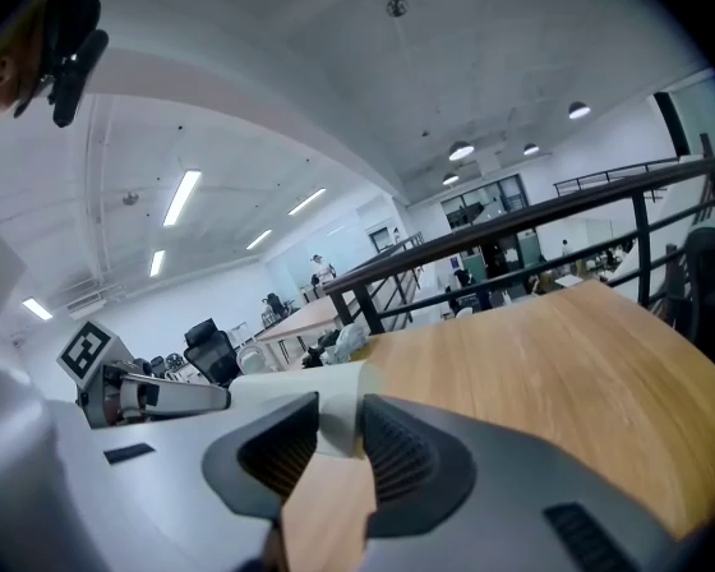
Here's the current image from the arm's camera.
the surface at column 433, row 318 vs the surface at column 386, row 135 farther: surface at column 386, row 135
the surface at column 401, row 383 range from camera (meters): 0.44
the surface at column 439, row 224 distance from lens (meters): 5.82
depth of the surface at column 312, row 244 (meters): 5.37
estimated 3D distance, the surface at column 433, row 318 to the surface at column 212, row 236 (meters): 6.08
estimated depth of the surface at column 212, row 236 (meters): 4.74
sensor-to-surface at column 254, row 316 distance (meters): 5.52
